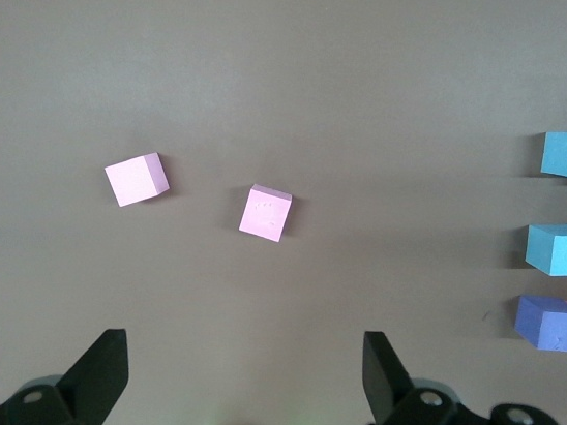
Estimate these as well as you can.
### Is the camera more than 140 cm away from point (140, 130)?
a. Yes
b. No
b. No

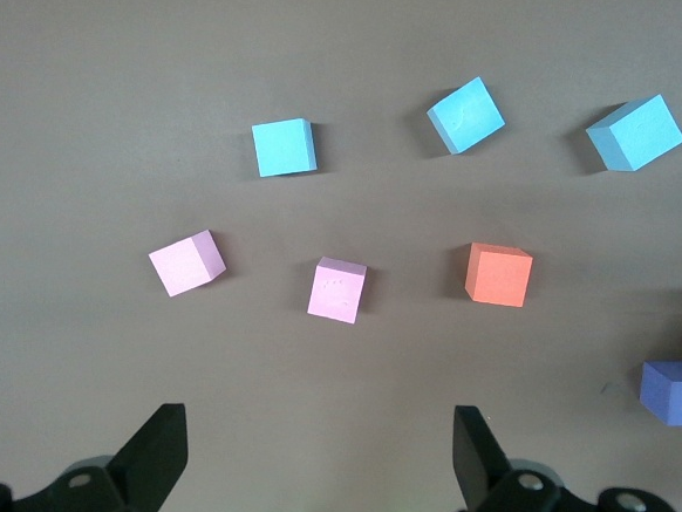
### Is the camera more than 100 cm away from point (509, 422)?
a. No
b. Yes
a. No

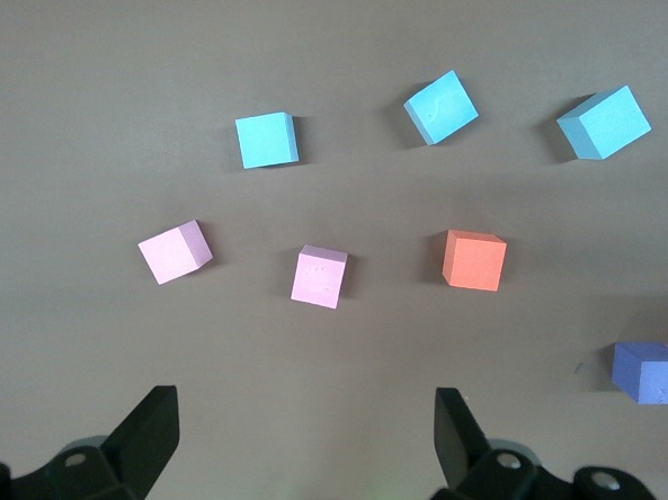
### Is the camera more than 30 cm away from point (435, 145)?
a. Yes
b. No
a. Yes

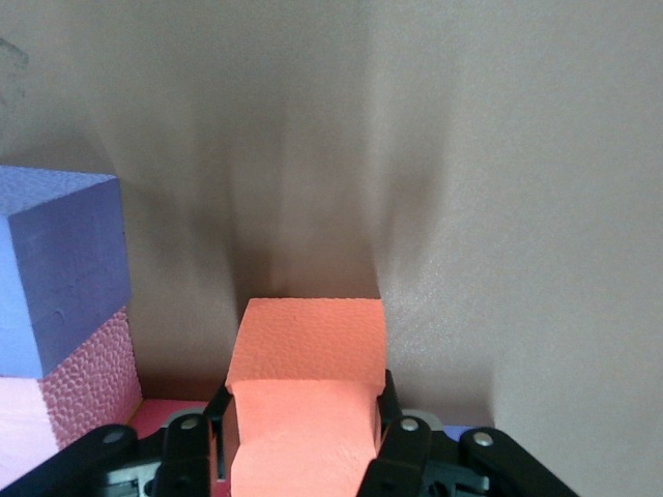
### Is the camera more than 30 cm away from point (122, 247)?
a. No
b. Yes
a. No

